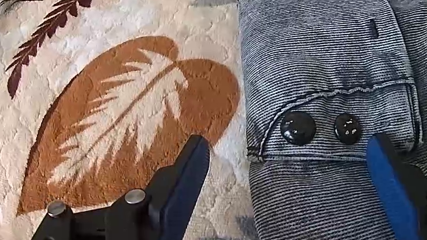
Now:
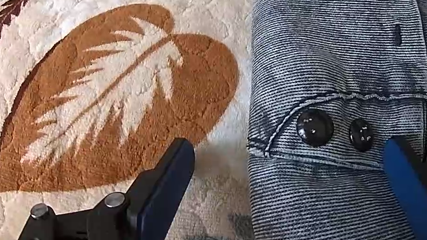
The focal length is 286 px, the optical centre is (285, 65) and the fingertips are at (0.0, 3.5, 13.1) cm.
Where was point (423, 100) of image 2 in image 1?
[407, 85]
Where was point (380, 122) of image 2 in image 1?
[367, 113]
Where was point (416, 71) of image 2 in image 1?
[396, 59]
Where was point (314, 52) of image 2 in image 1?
[292, 59]
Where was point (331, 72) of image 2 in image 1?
[311, 74]
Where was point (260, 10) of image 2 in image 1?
[243, 34]
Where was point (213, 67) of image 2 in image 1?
[215, 86]
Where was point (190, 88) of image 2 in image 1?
[196, 107]
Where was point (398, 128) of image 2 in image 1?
[385, 115]
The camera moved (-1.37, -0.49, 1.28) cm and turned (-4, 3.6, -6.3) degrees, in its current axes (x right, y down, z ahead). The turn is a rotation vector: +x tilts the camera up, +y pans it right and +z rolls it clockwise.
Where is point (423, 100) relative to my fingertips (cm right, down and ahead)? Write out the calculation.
Same point in image 1: (407, 85)
Lens distortion: too large to triangulate
Depth by eye ≈ 11.9 cm
Right of the camera ≈ 6.3 cm
Down from the camera ≈ 1.6 cm
From the fingertips = (right, down, depth) − fingertips = (6.3, 1.6, 11.9) − (0.0, 3.5, 13.1) = (6.3, -1.9, -1.2) cm
Between the fingers? no
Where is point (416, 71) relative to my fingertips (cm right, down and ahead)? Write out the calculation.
Same point in image 1: (396, 59)
Lens distortion: too large to triangulate
Depth by eye ≈ 12.4 cm
Right of the camera ≈ 6.1 cm
Down from the camera ≈ 0.3 cm
From the fingertips = (right, down, depth) − fingertips = (6.1, 0.3, 12.4) − (0.0, 3.5, 13.1) = (6.1, -3.2, -0.7) cm
Between the fingers? no
